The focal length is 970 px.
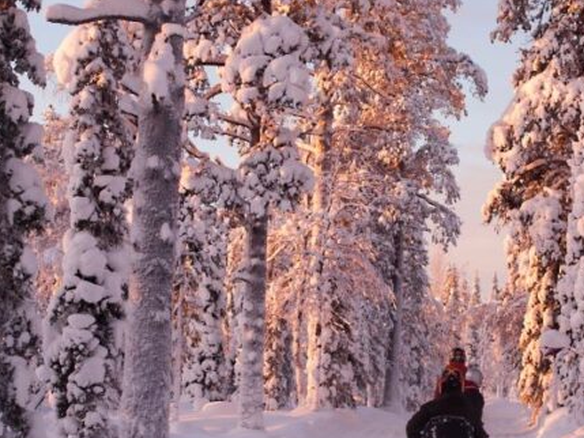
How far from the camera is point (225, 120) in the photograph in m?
23.2

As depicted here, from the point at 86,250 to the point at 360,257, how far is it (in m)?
14.7

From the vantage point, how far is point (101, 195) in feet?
65.3

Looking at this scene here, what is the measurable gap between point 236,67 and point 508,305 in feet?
72.9

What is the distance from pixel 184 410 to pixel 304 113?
2804 centimetres

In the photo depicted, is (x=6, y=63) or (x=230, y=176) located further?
(x=230, y=176)

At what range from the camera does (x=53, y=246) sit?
37576 mm

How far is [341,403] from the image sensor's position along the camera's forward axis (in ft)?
113

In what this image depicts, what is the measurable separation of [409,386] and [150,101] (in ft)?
169

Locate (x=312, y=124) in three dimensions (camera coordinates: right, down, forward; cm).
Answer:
(62, -271, 2827)

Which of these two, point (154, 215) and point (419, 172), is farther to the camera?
point (419, 172)

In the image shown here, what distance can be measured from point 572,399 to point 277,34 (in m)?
11.9

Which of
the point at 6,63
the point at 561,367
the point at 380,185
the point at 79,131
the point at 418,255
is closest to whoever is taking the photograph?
the point at 6,63

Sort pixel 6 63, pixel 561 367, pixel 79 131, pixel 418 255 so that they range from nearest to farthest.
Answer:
pixel 6 63 < pixel 79 131 < pixel 561 367 < pixel 418 255

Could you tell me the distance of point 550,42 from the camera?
962 inches

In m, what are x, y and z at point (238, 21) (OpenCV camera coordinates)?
(-0.88, -3.43, 17.32)

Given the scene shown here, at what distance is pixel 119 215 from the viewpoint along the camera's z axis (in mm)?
19991

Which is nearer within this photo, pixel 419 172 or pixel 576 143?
pixel 576 143

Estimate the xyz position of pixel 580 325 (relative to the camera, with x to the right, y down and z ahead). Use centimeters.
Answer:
(638, 238, 2090)

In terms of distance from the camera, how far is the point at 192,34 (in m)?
14.9

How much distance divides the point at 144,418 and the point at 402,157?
20.8 metres

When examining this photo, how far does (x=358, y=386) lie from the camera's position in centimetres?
4718

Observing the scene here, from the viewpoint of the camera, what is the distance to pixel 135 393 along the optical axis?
13.3 m
